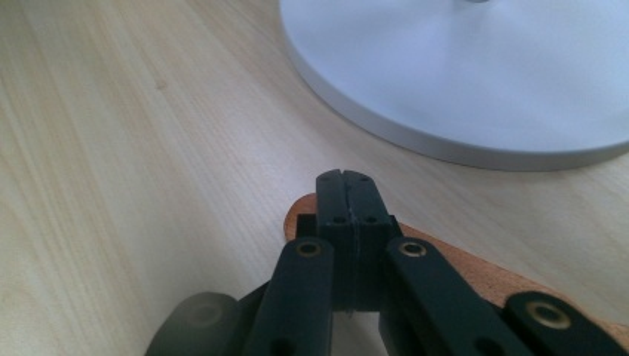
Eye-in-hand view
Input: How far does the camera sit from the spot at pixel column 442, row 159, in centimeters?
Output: About 12.7 cm.
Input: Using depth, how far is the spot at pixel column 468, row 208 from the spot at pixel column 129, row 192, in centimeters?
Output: About 13.0 cm.
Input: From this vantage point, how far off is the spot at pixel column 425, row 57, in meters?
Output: About 0.144 m.
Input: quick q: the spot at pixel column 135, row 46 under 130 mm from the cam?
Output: No.
